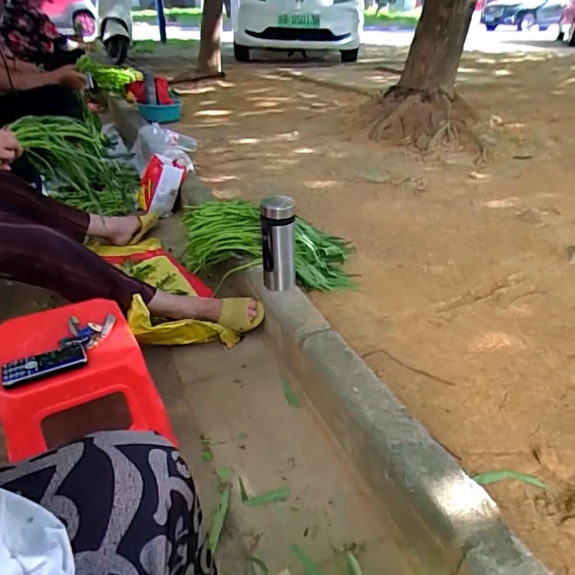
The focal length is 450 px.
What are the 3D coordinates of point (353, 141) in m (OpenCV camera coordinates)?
(0.337, -0.749, 2.342)

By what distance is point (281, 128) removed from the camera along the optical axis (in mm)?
2435

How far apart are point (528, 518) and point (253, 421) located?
1.736ft

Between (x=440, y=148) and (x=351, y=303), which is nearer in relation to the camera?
(x=351, y=303)

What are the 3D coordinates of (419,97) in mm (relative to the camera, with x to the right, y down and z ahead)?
(731, -1050, 2530)

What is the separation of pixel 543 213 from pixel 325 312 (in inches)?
41.64

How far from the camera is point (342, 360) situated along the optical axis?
922mm

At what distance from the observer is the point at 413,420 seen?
79.0 cm

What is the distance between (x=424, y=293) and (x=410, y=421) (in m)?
0.53

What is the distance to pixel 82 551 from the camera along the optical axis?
0.30 metres

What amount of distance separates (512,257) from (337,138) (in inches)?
49.21

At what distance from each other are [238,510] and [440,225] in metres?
1.23

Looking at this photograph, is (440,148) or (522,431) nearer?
(522,431)

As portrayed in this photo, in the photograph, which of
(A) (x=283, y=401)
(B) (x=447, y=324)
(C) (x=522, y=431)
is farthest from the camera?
(B) (x=447, y=324)

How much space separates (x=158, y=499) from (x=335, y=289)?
97.3cm

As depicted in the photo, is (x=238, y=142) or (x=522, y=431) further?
(x=238, y=142)

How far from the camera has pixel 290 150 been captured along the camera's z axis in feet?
7.77

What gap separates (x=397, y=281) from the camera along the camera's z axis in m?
1.31

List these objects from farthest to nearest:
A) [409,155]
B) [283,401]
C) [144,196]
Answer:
[409,155] → [144,196] → [283,401]

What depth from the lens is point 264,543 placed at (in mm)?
737

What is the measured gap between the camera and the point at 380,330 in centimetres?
111.1

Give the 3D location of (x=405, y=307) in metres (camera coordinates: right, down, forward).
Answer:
(0.312, 0.052, 1.191)

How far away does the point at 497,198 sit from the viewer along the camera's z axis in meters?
1.85
